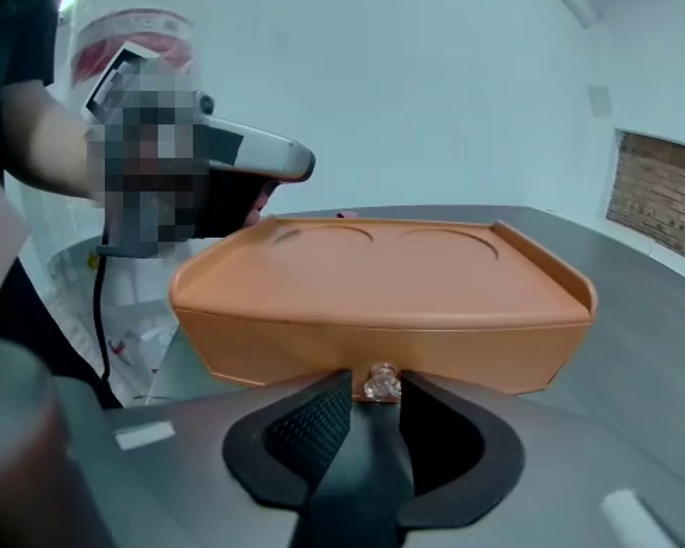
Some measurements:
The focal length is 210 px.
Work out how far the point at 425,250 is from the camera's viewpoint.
Around 13.7 cm

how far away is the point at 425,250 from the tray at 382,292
Around 5.3 cm

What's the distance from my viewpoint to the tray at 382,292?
Around 11.0 cm

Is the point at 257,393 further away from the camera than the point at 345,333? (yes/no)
No

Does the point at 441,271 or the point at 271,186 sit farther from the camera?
The point at 271,186

